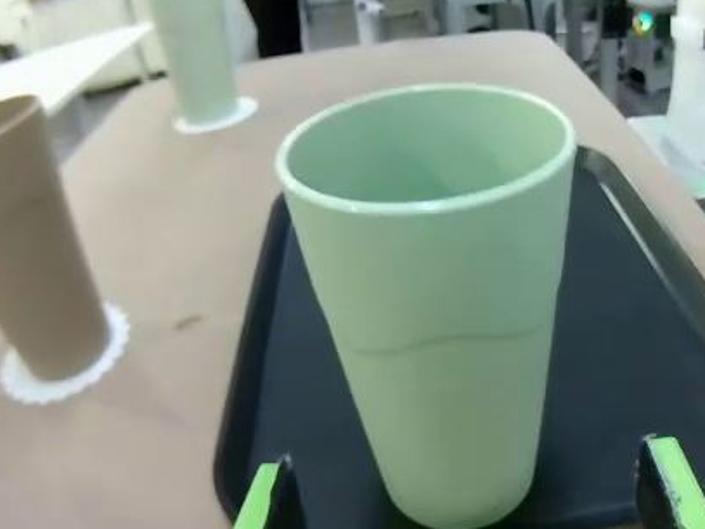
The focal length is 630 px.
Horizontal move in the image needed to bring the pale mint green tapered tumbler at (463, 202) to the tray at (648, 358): right.
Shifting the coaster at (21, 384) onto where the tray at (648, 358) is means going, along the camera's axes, 14.7 inches right, 1.1 inches up and 0.8 inches back.
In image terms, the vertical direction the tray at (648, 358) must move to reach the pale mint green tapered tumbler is up.
